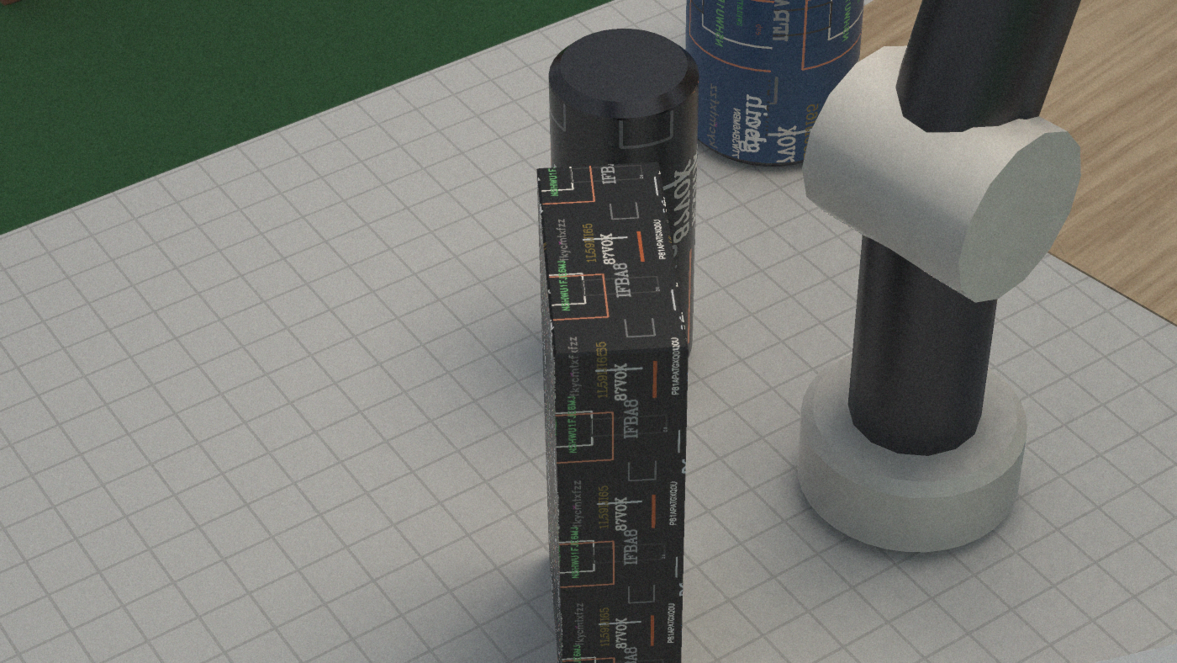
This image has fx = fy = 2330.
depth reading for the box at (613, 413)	0.663 meters
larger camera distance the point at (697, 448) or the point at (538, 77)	the point at (538, 77)
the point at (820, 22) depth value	0.944 meters
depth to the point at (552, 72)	0.821 meters
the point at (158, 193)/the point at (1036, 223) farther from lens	the point at (158, 193)
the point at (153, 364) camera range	0.904 meters
